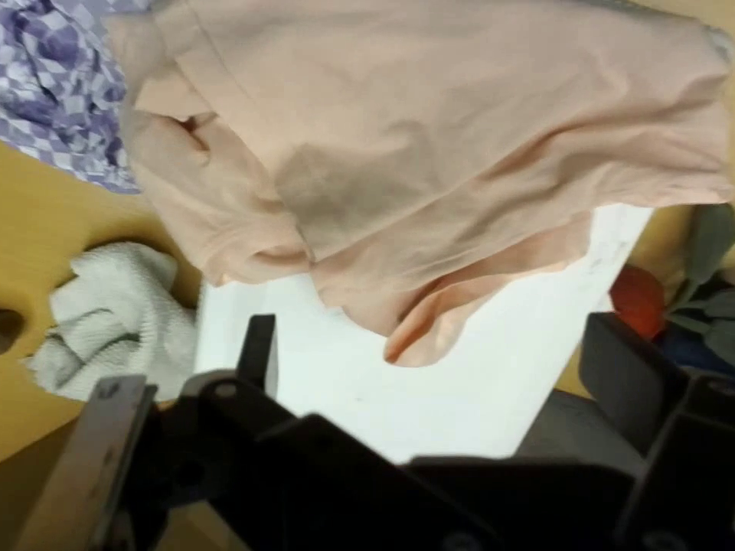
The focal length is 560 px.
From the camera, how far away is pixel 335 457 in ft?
0.28

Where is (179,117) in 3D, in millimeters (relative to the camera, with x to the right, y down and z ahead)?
(-104, -87, 304)

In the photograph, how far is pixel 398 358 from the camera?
1.140 ft

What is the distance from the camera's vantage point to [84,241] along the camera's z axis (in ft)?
1.69

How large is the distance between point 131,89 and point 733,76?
46.2 centimetres

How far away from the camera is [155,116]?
30.7cm

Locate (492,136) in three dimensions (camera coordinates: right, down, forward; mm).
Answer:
(67, -75, 307)

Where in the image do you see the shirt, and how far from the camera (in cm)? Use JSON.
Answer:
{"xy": [425, 129], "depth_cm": 30.3}

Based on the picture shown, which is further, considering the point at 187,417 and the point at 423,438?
the point at 423,438

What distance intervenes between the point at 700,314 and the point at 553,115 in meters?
0.33

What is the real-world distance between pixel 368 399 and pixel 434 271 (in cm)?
15.0

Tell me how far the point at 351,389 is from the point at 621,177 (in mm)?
231

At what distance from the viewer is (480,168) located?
0.31m

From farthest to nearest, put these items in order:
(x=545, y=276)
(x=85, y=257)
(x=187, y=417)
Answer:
(x=85, y=257) > (x=545, y=276) > (x=187, y=417)

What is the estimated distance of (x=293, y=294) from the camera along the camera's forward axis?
377 mm

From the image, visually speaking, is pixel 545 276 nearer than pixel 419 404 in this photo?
Yes

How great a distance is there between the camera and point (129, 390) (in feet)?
0.36

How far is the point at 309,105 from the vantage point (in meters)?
0.29
